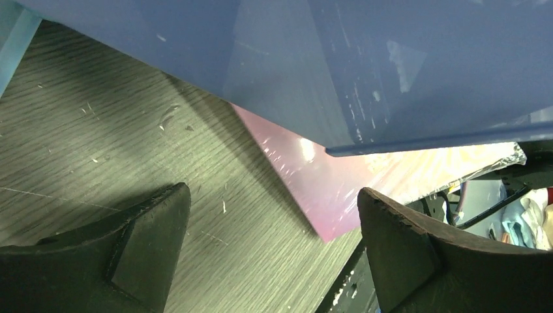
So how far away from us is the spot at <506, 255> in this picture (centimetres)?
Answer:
5.3
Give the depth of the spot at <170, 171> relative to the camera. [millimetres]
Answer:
147
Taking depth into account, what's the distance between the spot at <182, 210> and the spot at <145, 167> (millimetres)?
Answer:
28
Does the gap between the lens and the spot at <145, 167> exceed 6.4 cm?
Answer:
Yes.
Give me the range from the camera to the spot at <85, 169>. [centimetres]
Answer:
12.2
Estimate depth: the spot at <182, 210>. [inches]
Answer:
5.4
